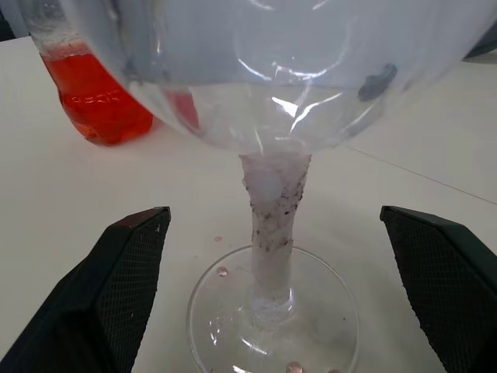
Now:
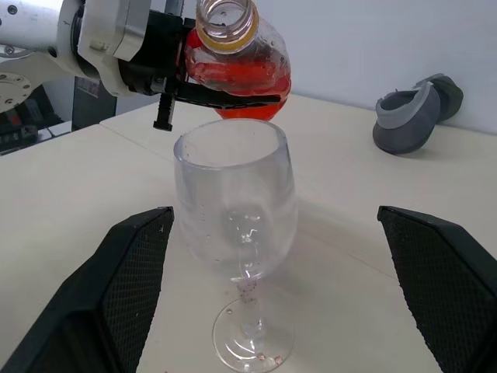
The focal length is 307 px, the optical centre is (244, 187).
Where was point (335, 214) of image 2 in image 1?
[401, 131]
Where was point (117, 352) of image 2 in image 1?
on the gripper
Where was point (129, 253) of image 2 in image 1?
on the gripper
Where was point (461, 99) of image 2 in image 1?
out of view
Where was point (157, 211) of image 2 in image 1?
on the gripper
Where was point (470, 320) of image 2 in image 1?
on the gripper
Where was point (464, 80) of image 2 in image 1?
out of view
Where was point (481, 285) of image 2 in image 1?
on the gripper
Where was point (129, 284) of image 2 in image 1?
on the gripper
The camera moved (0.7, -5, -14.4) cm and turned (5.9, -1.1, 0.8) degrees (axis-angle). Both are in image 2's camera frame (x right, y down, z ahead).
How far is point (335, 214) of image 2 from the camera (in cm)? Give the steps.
In image 1: (401, 131)
Lens distortion: small
With the camera's turn undone = (401, 131) rotated by (-5.9, 1.1, -0.8) degrees = (406, 161)
Shift in x = 406 − 335 = 71 px
Pixels from centre = 406 − 244 = 162 px
Depth = (focal length × move right − pixels from centre × move ahead) ÷ shift = (307 × 0.7 − 162 × (-14.4)) ÷ 71 = (214.9 − (-2332.8)) ÷ 71 = 2547.7 ÷ 71 = 35.9 cm
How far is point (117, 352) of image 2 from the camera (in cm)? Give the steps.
In image 1: it moves with the camera, so can't triangulate
Estimated depth ≈ 6.3 cm
